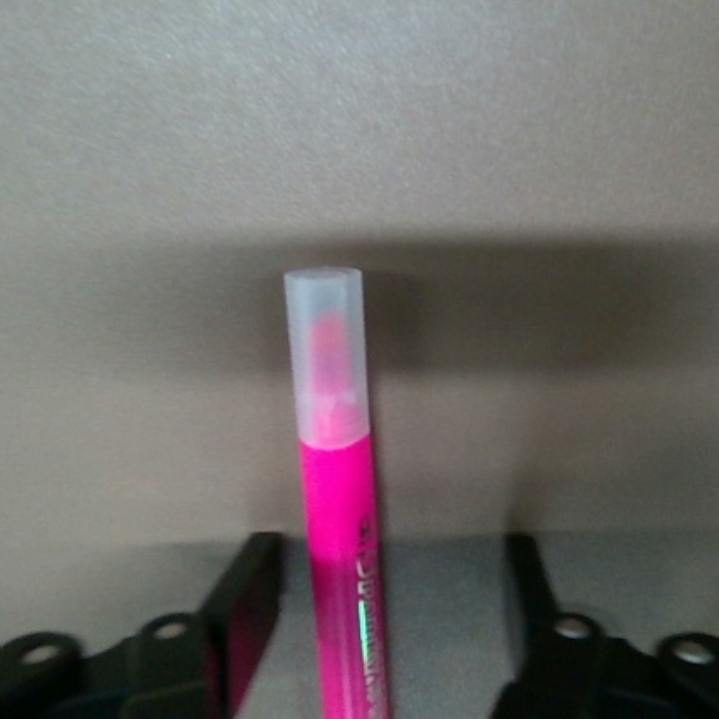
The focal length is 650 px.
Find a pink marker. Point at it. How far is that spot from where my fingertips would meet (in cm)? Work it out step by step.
Where the fingertips would meet: at (391, 569), depth ≈ 16.4 cm
Pink marker: at (324, 300), depth ≈ 12.9 cm
Forward = object depth − fingertip depth = 12.9 − 16.4 = -3.5 cm
Right of the fingertips ≈ -1.1 cm
Down from the fingertips ≈ -6.7 cm
Straight-line distance = √(forward² + right² + down²) = √((-3.5)² + (-1.1)² + (-6.7)²) = 7.6 cm
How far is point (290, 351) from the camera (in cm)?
13.5
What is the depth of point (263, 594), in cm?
14.6
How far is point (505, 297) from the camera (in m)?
0.138
